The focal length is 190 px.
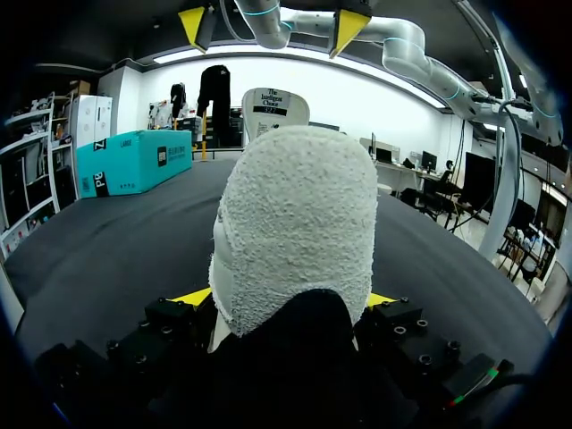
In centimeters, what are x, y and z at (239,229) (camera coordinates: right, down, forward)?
(-1.5, 0.3, 6.2)

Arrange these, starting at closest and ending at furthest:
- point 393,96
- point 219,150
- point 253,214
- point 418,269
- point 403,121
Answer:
point 253,214, point 418,269, point 219,150, point 393,96, point 403,121

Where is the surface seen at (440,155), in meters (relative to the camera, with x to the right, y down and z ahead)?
(3.936, -1.622, 3.351)

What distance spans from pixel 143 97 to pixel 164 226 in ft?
13.372

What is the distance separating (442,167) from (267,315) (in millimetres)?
5440

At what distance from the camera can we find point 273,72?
2523 millimetres

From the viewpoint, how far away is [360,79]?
104.04 inches

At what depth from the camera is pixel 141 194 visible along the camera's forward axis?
0.357 m

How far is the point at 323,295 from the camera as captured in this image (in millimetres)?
61

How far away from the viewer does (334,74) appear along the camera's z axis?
8.533ft

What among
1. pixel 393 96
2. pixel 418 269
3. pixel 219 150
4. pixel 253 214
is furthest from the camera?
pixel 393 96

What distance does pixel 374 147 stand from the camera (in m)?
2.976

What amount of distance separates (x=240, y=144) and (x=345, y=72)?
2393mm

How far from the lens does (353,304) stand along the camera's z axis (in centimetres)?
6.5

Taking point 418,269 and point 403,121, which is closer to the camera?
point 418,269

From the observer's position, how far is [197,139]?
2.465m

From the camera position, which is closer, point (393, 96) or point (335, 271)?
point (335, 271)

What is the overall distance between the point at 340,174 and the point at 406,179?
4.402 m

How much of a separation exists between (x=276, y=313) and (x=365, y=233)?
43 mm

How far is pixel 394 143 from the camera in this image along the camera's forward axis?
3.219 meters

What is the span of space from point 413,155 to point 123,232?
4.649 m

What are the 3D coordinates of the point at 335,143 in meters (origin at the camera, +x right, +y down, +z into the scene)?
(0.017, -0.025, 0.057)

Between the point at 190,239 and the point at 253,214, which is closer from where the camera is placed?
the point at 253,214
